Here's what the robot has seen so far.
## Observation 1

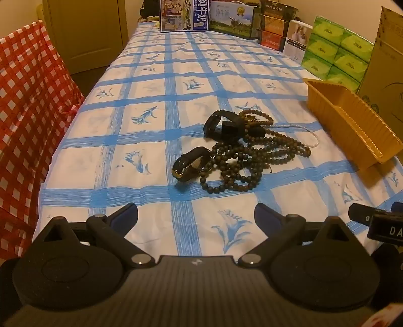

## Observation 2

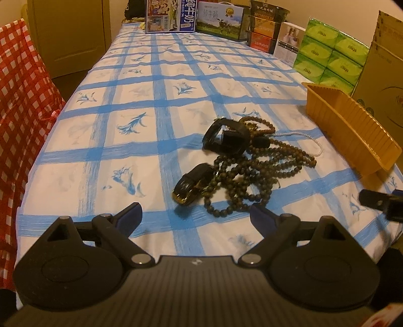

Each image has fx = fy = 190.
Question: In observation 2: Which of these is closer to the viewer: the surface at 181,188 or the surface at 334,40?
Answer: surface at 181,188

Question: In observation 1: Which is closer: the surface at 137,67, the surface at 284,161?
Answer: surface at 284,161

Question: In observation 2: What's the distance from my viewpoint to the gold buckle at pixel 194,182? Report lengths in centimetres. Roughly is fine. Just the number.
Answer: 19

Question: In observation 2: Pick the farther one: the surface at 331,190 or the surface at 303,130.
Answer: surface at 303,130

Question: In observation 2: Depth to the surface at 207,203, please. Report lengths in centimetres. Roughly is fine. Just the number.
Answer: 21

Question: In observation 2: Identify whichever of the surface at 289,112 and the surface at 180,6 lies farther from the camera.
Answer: surface at 180,6

